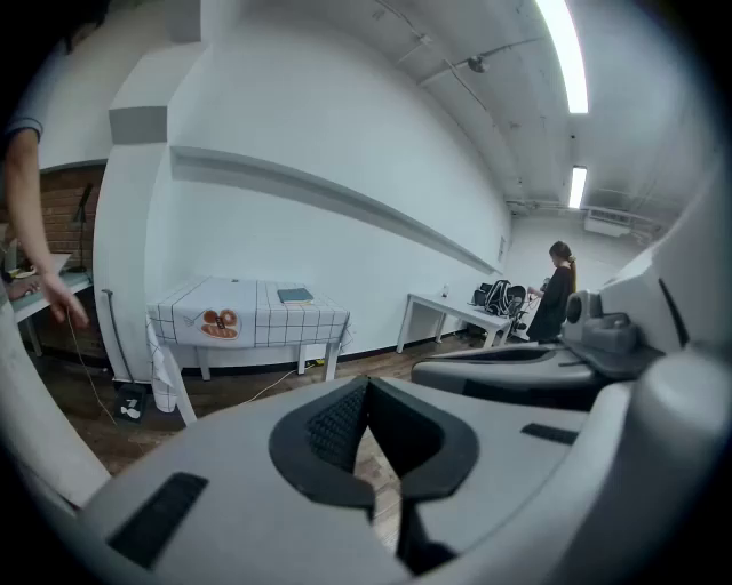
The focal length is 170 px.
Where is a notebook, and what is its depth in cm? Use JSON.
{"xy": [288, 295], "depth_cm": 79.9}
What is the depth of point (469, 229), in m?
2.191
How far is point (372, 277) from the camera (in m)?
1.584
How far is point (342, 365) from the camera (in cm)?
158.2
